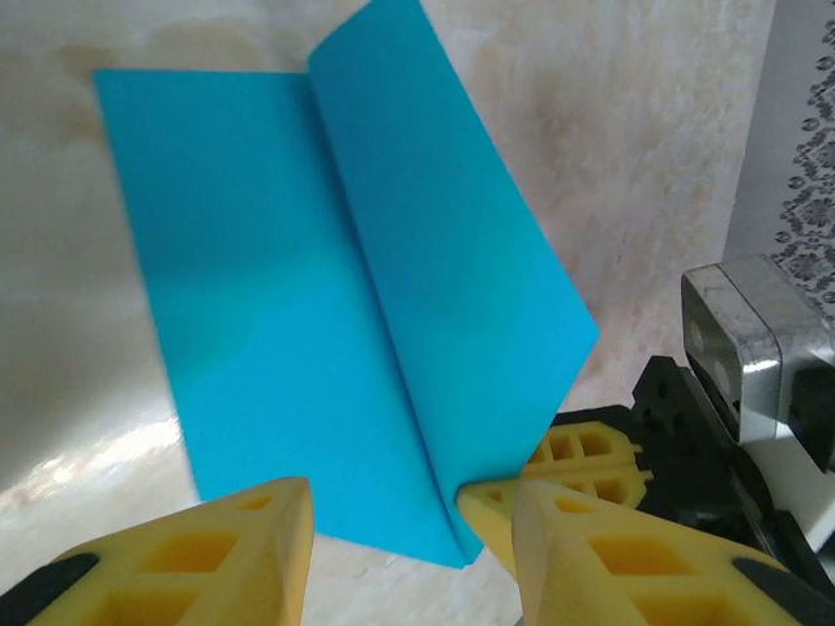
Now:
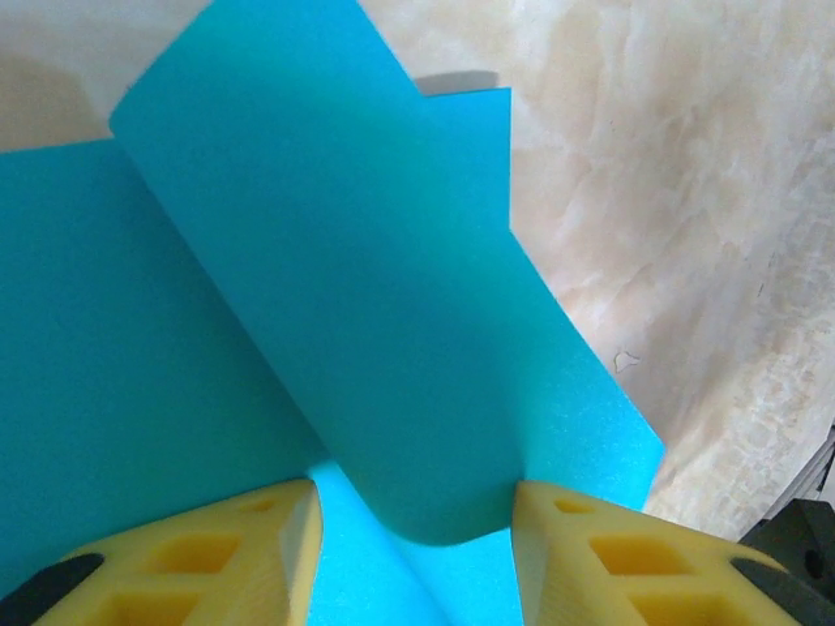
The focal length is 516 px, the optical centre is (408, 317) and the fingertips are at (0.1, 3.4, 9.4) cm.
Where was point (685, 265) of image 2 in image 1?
[563, 224]
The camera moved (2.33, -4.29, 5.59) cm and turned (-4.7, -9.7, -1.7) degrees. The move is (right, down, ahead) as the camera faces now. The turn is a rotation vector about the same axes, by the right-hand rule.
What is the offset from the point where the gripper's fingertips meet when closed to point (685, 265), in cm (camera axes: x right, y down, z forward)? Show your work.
Same point in image 1: (563, 224)
Lens distortion: small
Without the rotation = (563, 224) rotated by (4.7, 9.7, 1.7) degrees = (672, 178)
Parallax in y = 178 - 265 = -87 px
Pixels from centre = 178 - 317 = -139 px
Depth = (focal length * move down - pixels from centre * move ahead) / parallax = (516 * (-4.29) - (-139) * 5.59) / (-87) = (-2213.64 - (-777.01)) / (-87) = -1436.63 / (-87) = 16.5 cm
Right of the camera = (x - centre x) * depth / focal length = (685 - 408) * 16.5 / 516 = 8.9 cm
Down from the camera = (y - centre y) * depth / focal length = (265 - 317) * 16.5 / 516 = -1.7 cm
From the fingertips = (right, down, depth) - fingertips = (8.9, -1.7, 16.5) - (0.1, 3.4, 9.4) = (8.8, -5.1, 7.1) cm
Is that point where the fingertips would close? no
